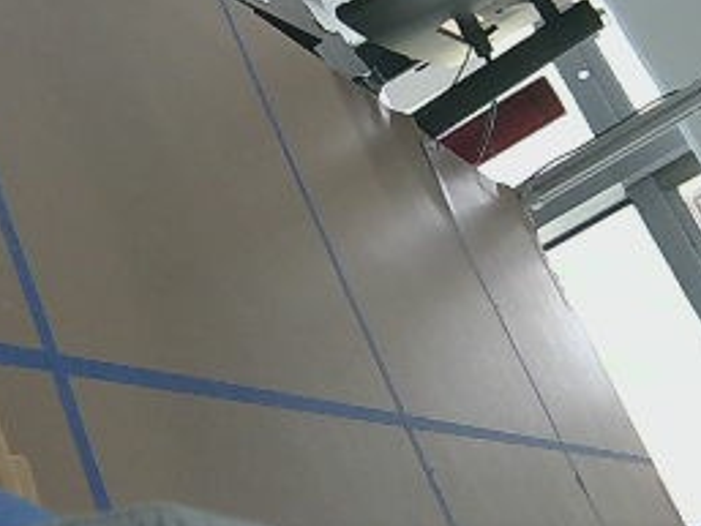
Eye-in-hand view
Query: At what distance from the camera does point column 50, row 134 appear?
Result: 0.656m
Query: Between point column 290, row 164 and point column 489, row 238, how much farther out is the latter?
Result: 0.496m
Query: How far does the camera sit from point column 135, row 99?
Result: 0.776m
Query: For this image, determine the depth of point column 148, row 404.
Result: 0.601m
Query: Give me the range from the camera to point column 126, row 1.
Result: 0.856m
